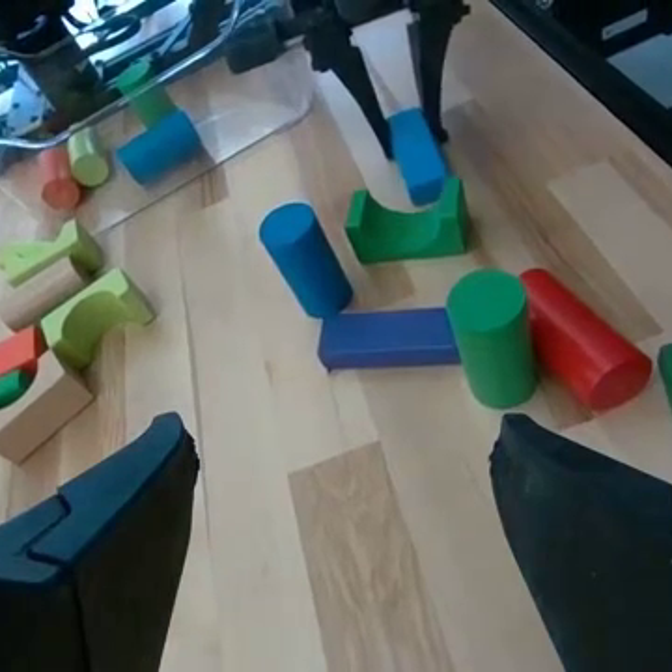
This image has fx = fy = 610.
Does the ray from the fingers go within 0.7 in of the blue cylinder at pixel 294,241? Yep.
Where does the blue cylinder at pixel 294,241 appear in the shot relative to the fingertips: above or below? In the shot, the blue cylinder at pixel 294,241 is above the fingertips.
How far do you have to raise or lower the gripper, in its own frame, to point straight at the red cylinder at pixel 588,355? Move the gripper 1.1 in down.
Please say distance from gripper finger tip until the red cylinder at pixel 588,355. It's 6.5 in.
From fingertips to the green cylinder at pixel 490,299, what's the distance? 5.4 in away.
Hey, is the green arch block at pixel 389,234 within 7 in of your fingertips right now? Nope.
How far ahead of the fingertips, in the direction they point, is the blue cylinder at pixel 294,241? Looks like 7.4 in.
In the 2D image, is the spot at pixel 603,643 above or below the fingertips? The spot at pixel 603,643 appears below the fingertips in the 2D image.
